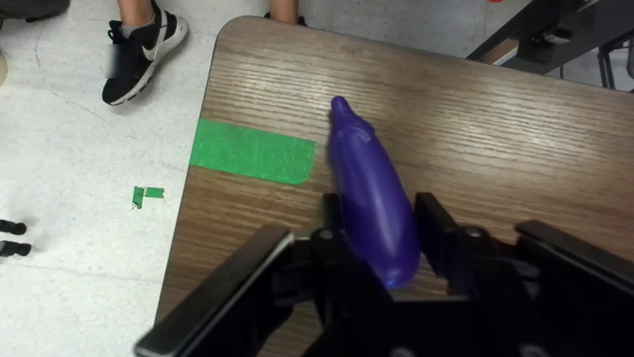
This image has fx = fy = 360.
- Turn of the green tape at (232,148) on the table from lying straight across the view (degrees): 11°
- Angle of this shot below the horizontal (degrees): 88°
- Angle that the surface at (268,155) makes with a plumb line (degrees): 89°
